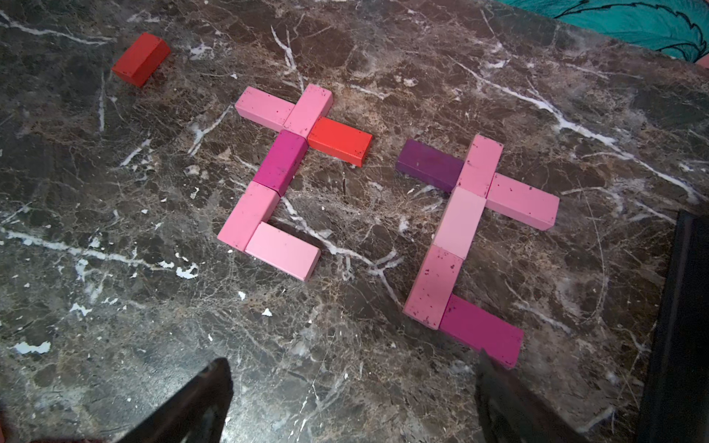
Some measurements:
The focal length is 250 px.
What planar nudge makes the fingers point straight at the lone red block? About 9.8in left and 4.9in up.
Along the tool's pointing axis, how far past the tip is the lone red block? Estimated 11.0in.
